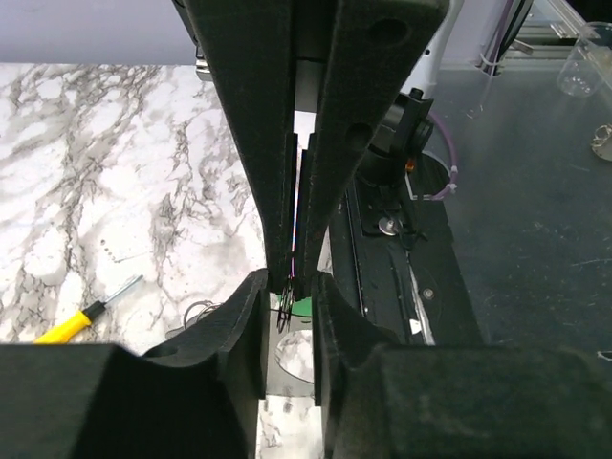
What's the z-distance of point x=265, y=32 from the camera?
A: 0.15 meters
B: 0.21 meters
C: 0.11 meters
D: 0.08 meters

D

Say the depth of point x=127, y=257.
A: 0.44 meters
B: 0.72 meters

A

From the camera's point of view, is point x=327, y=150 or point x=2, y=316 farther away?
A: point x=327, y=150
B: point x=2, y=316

B

